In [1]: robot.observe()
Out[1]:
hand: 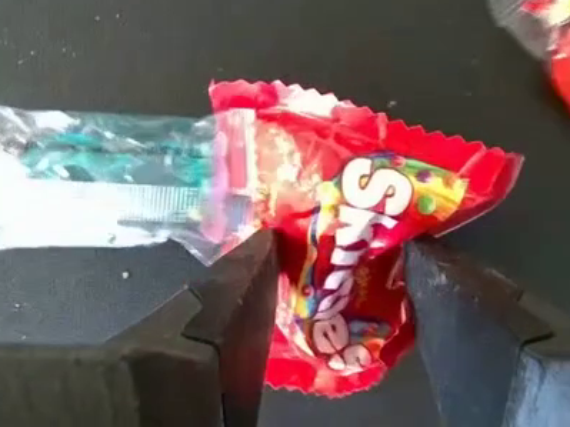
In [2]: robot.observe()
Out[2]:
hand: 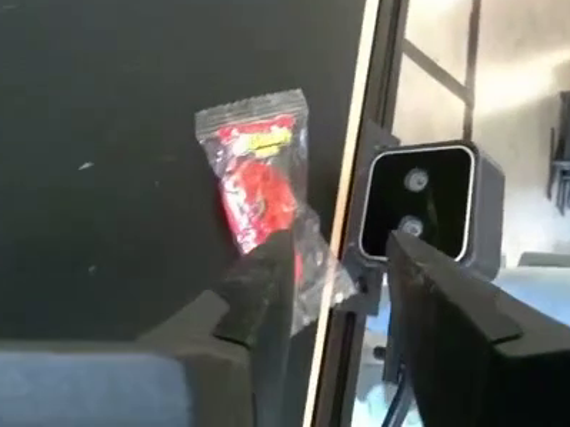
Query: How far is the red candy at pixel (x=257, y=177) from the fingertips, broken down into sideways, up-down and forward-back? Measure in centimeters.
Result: Travel 2.5 cm to the left, 0.3 cm up and 4.4 cm forward.
